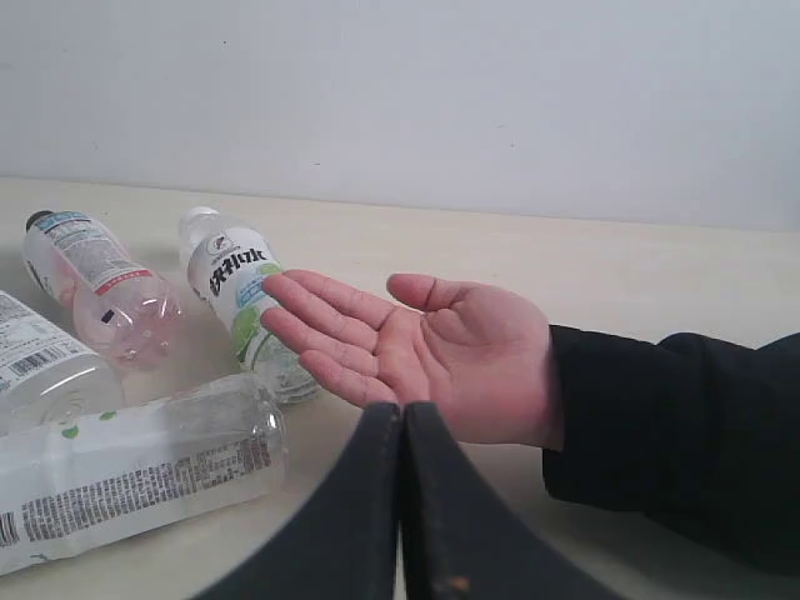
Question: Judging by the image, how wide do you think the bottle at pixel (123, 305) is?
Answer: 5.2 centimetres

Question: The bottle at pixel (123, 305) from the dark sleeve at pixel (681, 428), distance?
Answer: 32.0 centimetres

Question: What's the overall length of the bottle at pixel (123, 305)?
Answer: 14.1 centimetres

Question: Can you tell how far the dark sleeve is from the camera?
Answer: 25.8 centimetres

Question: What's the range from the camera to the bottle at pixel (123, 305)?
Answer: 38.7 centimetres

